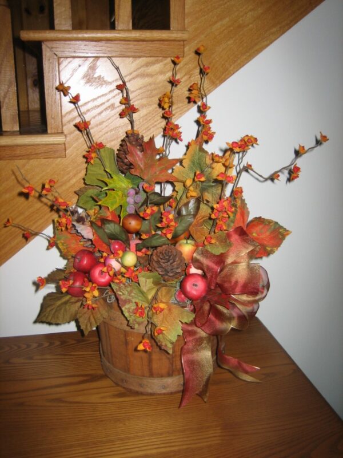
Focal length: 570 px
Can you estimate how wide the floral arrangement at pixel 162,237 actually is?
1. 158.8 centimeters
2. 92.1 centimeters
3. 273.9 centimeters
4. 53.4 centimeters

4

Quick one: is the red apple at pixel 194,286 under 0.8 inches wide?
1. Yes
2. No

2

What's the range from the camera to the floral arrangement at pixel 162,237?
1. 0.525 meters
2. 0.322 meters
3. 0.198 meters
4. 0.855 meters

4

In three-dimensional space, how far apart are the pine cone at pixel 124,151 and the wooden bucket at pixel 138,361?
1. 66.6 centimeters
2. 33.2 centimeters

2

